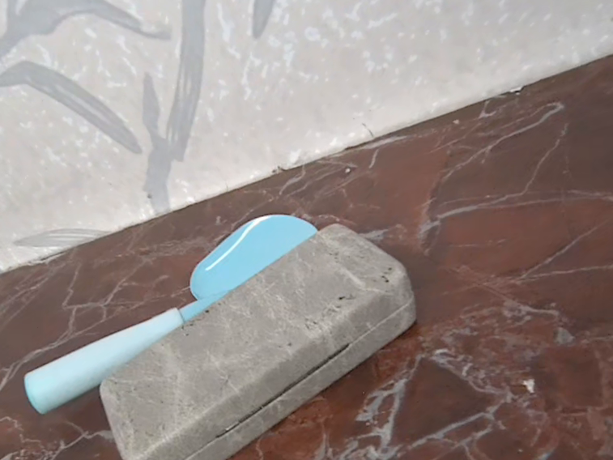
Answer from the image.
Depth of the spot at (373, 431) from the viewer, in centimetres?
The depth is 24.9 centimetres.
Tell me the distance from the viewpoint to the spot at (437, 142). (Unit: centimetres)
Looks like 41.7 centimetres.
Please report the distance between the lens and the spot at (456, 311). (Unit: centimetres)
The spot at (456, 311) sits about 29.2 centimetres away.
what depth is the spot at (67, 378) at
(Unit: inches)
Its depth is about 11.8 inches.
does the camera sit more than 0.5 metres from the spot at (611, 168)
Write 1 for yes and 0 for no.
0
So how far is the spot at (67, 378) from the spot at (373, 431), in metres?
Straight line: 0.179 metres.
